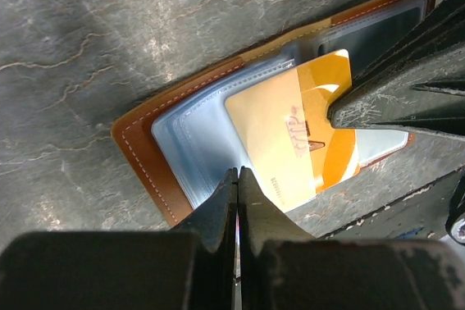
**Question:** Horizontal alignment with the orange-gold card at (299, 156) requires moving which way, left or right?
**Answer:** right

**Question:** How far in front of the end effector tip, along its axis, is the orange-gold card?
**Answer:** approx. 1.3 cm

